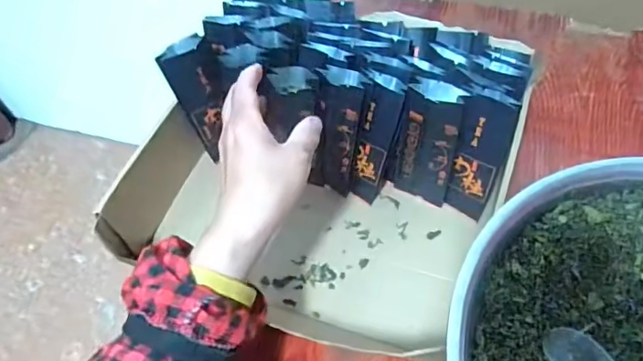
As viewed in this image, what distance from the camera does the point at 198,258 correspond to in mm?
350

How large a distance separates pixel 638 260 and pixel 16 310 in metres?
1.067

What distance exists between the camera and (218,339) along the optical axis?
0.329 m

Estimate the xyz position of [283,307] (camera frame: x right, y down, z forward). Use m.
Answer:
(-0.033, 0.113, 0.463)

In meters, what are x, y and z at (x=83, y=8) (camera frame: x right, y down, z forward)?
(-0.707, -0.516, 1.607)

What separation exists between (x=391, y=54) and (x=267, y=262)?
0.229m

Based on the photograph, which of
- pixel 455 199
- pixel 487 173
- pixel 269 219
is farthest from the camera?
pixel 455 199

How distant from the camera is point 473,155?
17.86 inches

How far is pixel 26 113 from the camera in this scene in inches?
61.09

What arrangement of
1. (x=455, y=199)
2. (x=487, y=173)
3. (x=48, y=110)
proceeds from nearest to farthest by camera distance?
1. (x=487, y=173)
2. (x=455, y=199)
3. (x=48, y=110)

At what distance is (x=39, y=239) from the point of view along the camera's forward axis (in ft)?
3.686

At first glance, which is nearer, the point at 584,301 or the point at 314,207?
the point at 584,301

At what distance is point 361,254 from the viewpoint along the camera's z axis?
19.19 inches

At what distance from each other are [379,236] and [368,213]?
0.090 ft

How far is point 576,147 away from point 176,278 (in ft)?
1.394

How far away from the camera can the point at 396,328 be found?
0.444 meters

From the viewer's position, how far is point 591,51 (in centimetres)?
60.4

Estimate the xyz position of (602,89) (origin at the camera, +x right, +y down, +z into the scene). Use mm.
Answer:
(330, -108, 573)

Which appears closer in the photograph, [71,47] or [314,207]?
[314,207]

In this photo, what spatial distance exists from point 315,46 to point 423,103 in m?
0.126

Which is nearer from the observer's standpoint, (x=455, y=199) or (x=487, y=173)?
(x=487, y=173)

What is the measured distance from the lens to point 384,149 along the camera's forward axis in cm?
48.1

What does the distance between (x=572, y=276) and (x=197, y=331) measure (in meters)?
0.283
